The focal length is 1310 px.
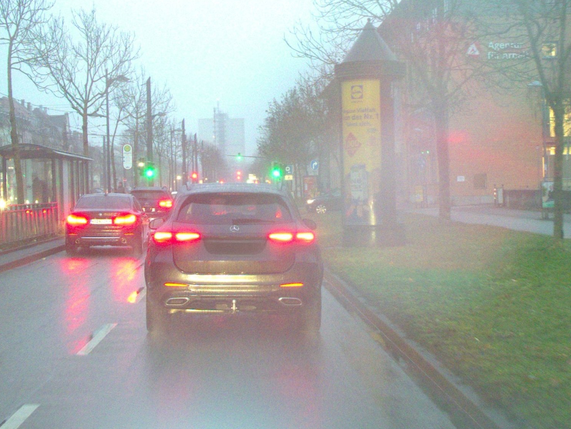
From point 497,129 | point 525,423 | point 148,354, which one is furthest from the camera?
point 497,129

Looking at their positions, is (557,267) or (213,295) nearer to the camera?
(213,295)

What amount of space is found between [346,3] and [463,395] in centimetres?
2992

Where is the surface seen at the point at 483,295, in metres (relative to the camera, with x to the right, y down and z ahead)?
(2.48, 1.00, 16.32)

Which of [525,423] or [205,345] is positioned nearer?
[525,423]

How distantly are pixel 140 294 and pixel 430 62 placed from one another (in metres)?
25.5

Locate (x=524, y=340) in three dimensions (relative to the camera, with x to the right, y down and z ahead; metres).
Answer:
(2.18, 1.14, 11.90)

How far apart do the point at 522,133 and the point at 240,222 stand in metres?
65.6

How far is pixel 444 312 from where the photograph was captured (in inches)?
574

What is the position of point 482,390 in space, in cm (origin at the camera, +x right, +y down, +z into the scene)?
(138, 123, 915)

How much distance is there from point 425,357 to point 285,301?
2.10 meters

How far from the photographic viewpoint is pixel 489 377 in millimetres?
9595

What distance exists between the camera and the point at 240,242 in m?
13.0

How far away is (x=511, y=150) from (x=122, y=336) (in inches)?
2598

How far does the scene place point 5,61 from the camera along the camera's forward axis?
2923 cm

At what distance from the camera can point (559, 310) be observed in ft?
47.4

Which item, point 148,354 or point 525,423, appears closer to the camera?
point 525,423

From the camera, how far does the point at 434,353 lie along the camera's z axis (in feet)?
37.2

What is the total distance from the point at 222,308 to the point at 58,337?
1.66 metres

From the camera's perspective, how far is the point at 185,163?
1288 centimetres

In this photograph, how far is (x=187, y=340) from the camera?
12.8 meters

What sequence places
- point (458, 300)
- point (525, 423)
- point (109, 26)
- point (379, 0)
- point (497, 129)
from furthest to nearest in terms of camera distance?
point (497, 129) → point (109, 26) → point (379, 0) → point (458, 300) → point (525, 423)

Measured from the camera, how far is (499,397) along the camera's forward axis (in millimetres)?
8817
